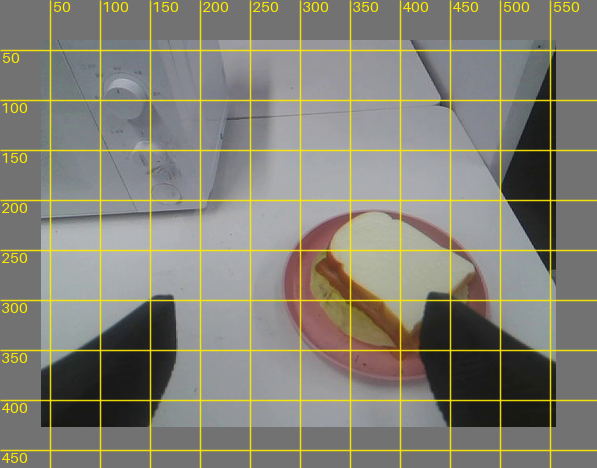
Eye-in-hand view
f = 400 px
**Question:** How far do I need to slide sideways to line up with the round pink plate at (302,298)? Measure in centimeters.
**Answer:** 1.0 cm right

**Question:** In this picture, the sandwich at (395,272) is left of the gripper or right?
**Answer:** right

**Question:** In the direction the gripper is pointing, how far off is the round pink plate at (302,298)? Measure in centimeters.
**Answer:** 27.3 cm

